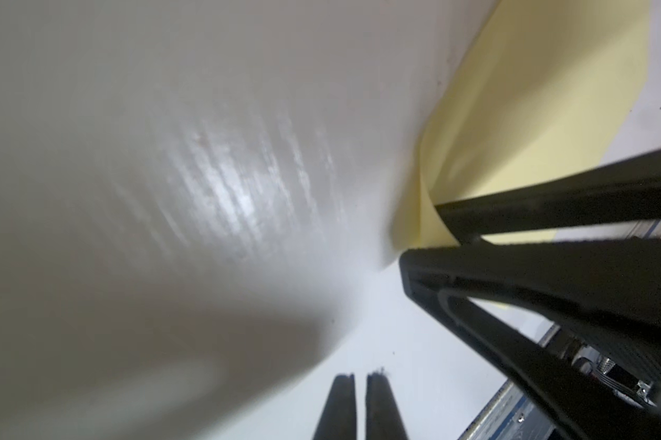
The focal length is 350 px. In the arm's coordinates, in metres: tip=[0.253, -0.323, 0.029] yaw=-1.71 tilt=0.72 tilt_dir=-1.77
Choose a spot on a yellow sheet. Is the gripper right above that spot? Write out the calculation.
Yellow sheet: pixel (578, 0)
Going straight down, the gripper lands at: (330, 356)
Error right in the picture ≈ 0.097 m
Error up in the picture ≈ 0.086 m
Picture right, in the arm's axes = (cos(yaw), sin(yaw)) = (cos(-1.71), sin(-1.71)) = (-0.139, -0.990)
Picture up, in the arm's axes = (-sin(yaw), cos(yaw)) = (0.990, -0.139)
Move = error right · picture right + error up · picture up = 0.097 · (-0.139, -0.990) + 0.086 · (0.990, -0.139) = (0.072, -0.108) m
Target = tip + move = (0.253, -0.323) + (0.072, -0.108) = (0.325, -0.431) m
Length of the move = √(0.072² + (-0.108)²) = 0.130 m
Lined up (within 0.02 m)? 0.130 ≥ 0.02, so no
